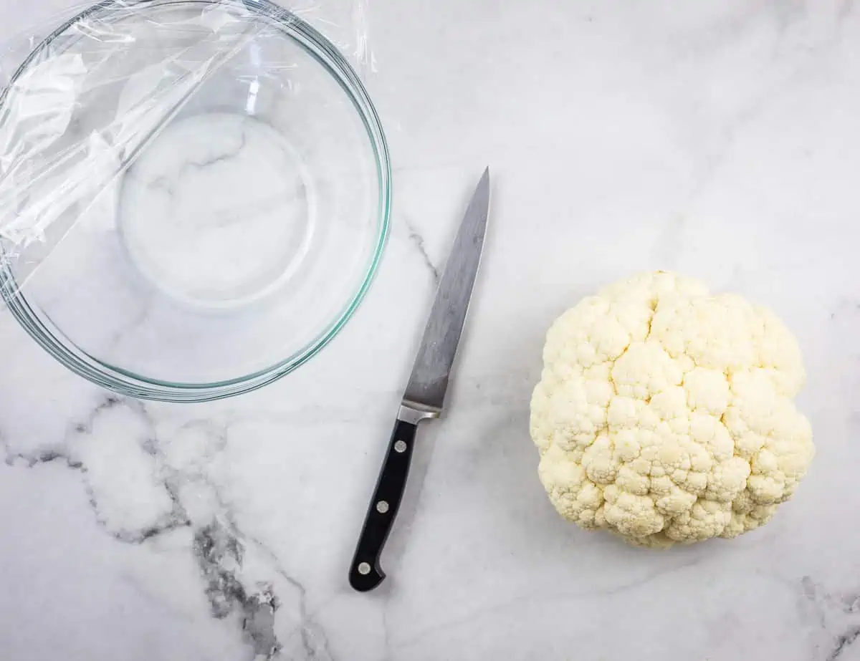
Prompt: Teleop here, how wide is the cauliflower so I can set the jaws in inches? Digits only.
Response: 6.2

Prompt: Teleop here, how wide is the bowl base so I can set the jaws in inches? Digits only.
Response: 4.7

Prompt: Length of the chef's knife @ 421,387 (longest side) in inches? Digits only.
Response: 10.5

